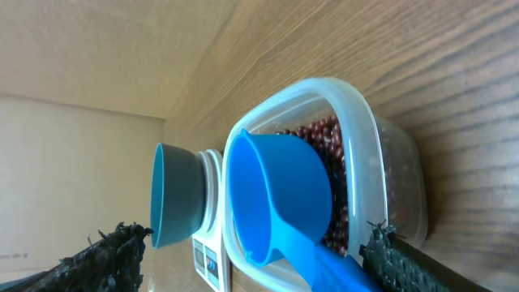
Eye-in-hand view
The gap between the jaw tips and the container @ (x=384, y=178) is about 56 millimetres.
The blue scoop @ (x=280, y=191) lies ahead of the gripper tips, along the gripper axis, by 51 millimetres.
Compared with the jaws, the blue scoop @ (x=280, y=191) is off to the right.
